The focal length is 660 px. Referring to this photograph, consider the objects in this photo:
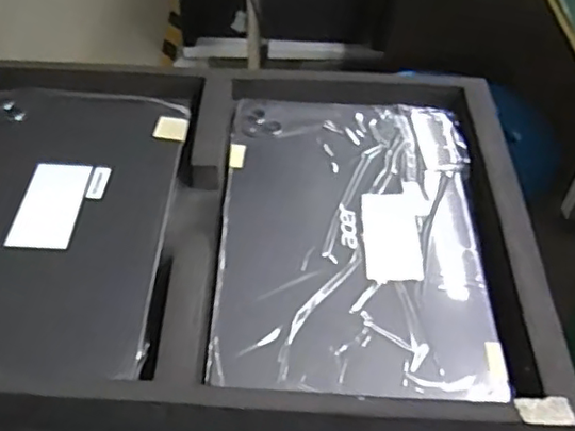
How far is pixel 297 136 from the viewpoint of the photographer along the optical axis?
0.512 m

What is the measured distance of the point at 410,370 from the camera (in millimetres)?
379

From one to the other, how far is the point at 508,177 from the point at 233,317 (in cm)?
21.4

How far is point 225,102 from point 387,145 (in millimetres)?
130

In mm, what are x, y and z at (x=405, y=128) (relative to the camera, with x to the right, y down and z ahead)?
(90, -67, 518)

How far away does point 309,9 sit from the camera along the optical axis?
1.470 meters

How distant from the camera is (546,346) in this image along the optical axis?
373 millimetres

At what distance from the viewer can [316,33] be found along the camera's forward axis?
59.61 inches

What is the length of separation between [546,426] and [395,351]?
0.282ft

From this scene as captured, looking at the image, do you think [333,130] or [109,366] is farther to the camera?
[333,130]

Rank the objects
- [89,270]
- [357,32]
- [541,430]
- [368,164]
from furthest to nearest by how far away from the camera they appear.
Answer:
1. [357,32]
2. [368,164]
3. [89,270]
4. [541,430]

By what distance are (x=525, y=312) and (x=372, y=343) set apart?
89 millimetres

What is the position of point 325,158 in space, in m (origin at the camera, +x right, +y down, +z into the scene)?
(0.028, -0.043, 0.497)

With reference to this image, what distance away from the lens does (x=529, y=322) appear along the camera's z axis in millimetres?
386

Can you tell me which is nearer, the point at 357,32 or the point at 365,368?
the point at 365,368

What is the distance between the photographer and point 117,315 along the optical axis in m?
0.392

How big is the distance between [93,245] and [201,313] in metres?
0.097

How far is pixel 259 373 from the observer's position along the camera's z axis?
37.1cm

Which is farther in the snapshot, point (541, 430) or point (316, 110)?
point (316, 110)

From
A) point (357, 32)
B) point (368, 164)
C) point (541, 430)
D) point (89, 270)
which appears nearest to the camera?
point (541, 430)

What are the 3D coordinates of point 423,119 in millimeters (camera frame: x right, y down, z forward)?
(105, -74, 523)

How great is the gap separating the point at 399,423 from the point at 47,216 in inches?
10.42

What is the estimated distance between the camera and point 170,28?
1789mm
